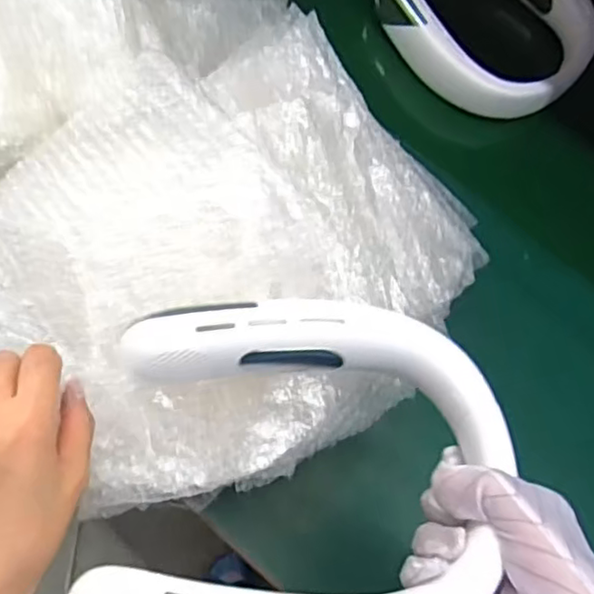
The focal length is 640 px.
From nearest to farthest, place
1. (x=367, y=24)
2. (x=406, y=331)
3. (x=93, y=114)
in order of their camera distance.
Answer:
(x=406, y=331), (x=93, y=114), (x=367, y=24)

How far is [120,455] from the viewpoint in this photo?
15.69 inches

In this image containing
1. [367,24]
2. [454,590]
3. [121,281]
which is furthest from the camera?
[367,24]

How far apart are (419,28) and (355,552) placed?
487 mm

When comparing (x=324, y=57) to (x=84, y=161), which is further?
(x=324, y=57)

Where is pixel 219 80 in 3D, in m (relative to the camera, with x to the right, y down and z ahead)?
(-0.057, -0.154, 0.469)

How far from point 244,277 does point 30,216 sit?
142mm

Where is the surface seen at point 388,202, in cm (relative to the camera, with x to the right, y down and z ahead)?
(6.5, -6.6, 47.0)

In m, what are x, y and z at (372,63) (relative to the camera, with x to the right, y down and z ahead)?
(0.082, -0.260, 0.745)

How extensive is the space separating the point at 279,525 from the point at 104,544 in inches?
32.40

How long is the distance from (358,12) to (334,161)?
15.25 inches

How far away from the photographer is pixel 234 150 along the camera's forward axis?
40.4 centimetres

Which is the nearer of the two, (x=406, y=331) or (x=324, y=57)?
(x=406, y=331)

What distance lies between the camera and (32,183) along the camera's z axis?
0.422 meters

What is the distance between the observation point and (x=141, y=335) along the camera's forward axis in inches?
14.00

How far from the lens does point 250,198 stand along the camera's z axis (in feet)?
1.297

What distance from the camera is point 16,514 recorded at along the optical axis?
10.47 inches

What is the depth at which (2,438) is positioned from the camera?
0.876ft

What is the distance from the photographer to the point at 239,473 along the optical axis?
38.9 cm

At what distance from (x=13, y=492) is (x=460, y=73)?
552 millimetres

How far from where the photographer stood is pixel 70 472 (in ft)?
0.979
